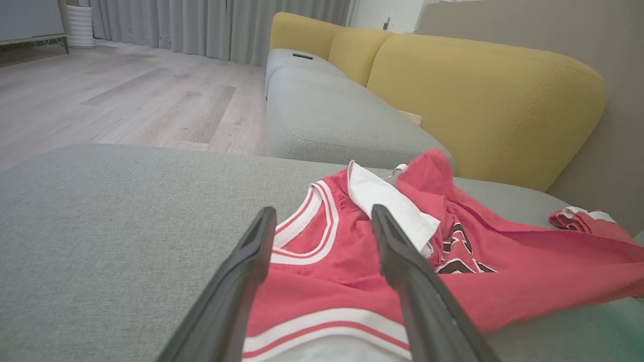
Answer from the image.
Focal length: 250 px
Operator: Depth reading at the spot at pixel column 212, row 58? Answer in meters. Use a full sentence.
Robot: Seen from the camera, the spot at pixel column 212, row 58 lies at a depth of 3.03 m.
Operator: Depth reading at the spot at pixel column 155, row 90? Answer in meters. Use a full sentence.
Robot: Seen from the camera, the spot at pixel column 155, row 90 lies at a depth of 1.65 m.
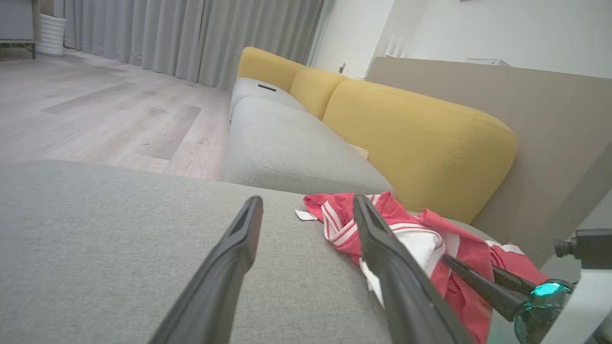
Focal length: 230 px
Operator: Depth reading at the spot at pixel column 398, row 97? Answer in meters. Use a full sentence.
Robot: Seen from the camera, the spot at pixel column 398, row 97 lies at a depth of 1.04 m.
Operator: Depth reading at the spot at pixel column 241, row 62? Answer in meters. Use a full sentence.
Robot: Seen from the camera, the spot at pixel column 241, row 62 lies at a depth of 2.62 m.
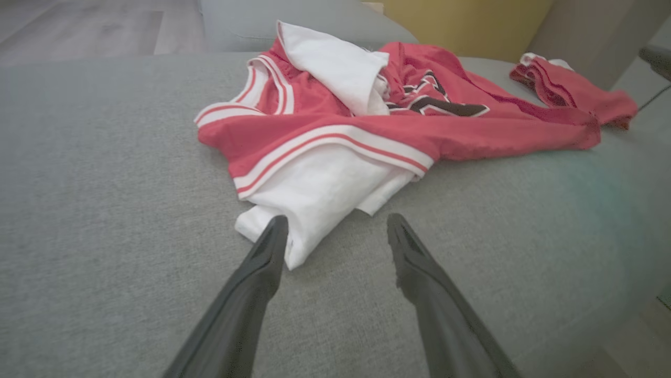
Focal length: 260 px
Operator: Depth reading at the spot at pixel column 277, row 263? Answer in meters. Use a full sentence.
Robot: Seen from the camera, the spot at pixel column 277, row 263 lies at a depth of 0.09 m.
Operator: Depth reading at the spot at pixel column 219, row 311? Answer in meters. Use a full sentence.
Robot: Seen from the camera, the spot at pixel column 219, row 311 lies at a depth of 0.06 m.
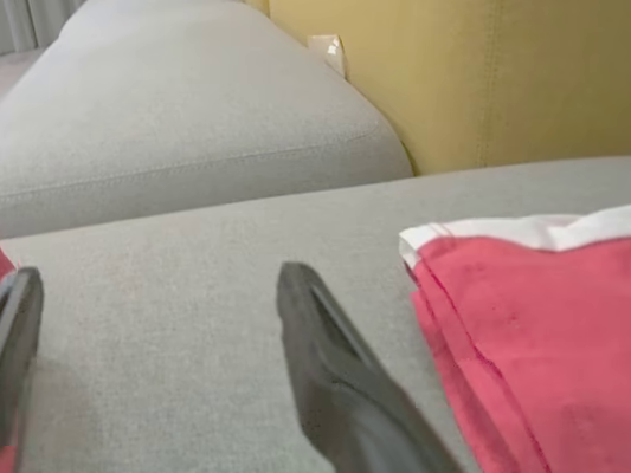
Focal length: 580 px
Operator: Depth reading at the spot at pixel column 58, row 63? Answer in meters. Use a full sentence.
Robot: Seen from the camera, the spot at pixel column 58, row 63 lies at a depth of 1.01 m.
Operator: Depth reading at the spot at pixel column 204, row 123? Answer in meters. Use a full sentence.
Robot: Seen from the camera, the spot at pixel column 204, row 123 lies at a depth of 0.66 m.
